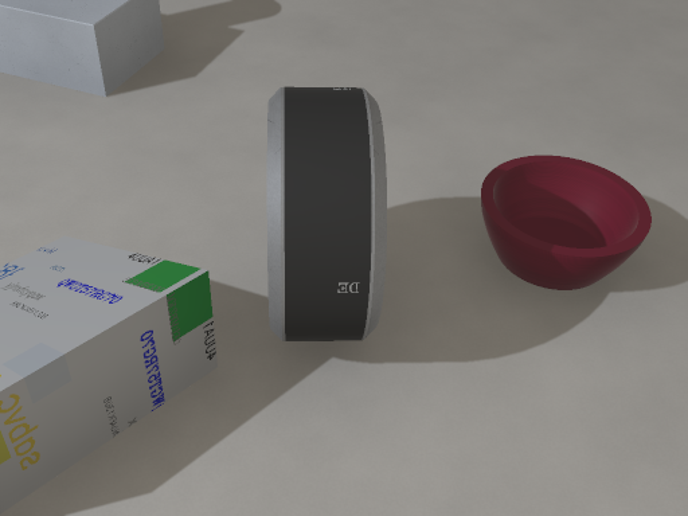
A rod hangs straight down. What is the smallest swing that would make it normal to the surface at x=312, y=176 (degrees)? 38 deg
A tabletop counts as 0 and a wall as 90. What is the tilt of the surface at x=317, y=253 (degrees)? 68 deg
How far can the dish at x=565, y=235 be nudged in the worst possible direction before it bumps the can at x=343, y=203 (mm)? 46 millimetres
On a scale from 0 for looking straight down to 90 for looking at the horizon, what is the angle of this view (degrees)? 49 deg
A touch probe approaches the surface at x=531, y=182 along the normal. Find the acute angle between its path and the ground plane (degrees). 18 deg
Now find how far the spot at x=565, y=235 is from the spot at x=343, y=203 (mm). 138 millimetres
